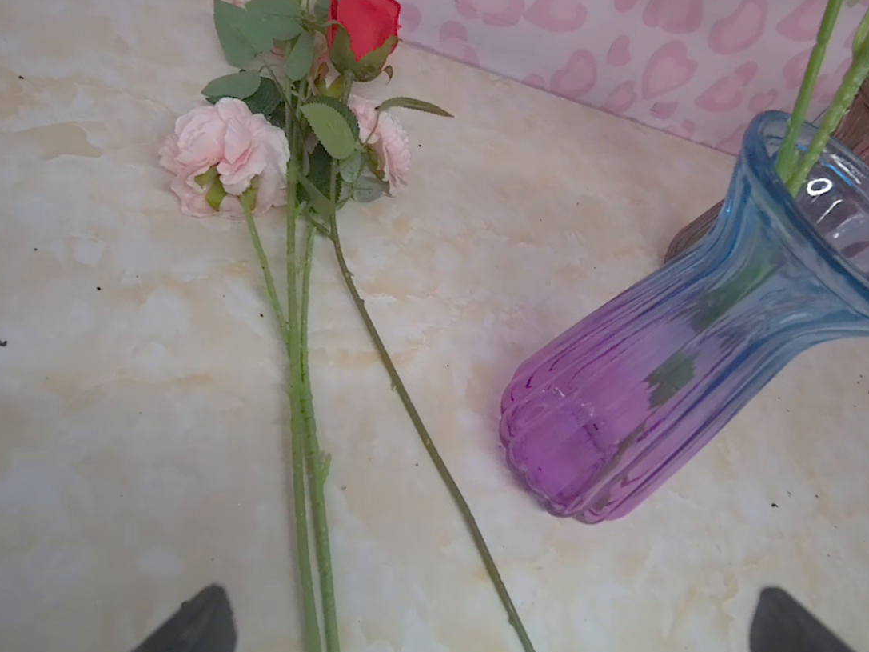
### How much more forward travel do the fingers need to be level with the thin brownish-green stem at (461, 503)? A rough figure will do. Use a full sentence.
For the fingertips to be even with the thin brownish-green stem at (461, 503), the arm must advance 169mm.

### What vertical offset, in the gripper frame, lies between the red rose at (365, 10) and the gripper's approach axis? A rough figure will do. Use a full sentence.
The vertical component of the red rose at (365, 10)'s offset from the gripper axis, in the wrist image, is 95mm up.

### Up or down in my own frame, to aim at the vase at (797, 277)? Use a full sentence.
In the camera picture, the jaws need to travel toward the vase at (797, 277) by going up.

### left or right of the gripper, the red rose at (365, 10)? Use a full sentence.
Aligning the TCP with the red rose at (365, 10) requires a shift to the left.

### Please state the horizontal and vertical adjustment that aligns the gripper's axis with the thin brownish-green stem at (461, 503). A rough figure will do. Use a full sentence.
In the end effector's frame, pointing the fingers straight at the thin brownish-green stem at (461, 503) calls for a shift of 11mm left and 143mm down.

